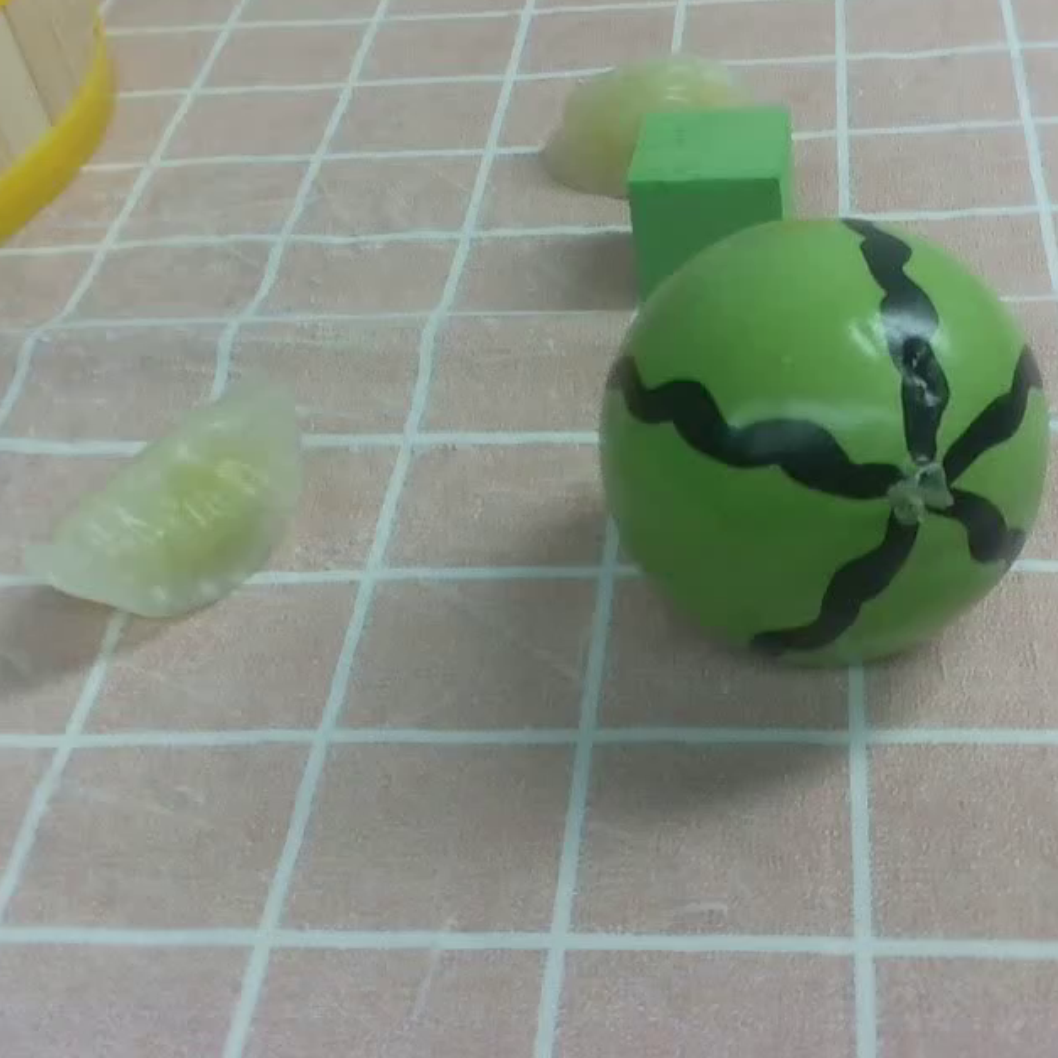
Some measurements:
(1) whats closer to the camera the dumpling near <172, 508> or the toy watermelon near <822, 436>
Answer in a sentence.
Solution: For the dumpling near <172, 508> versus the toy watermelon near <822, 436>, closer to the camera is the toy watermelon.
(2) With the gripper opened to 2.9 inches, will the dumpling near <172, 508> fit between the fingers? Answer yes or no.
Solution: yes
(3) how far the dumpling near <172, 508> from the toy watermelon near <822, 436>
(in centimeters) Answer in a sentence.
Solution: The Euclidean distance from the dumpling near <172, 508> to the toy watermelon near <822, 436> measures 14.2 centimeters.
